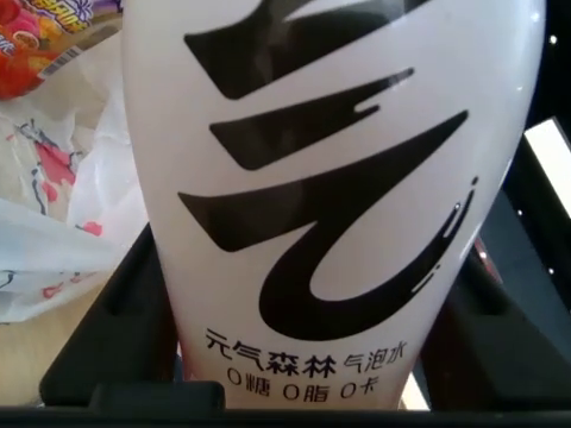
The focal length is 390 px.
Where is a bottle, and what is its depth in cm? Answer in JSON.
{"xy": [327, 112], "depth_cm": 5.1}
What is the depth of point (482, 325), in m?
0.077
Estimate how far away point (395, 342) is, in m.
0.075
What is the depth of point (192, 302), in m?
0.074
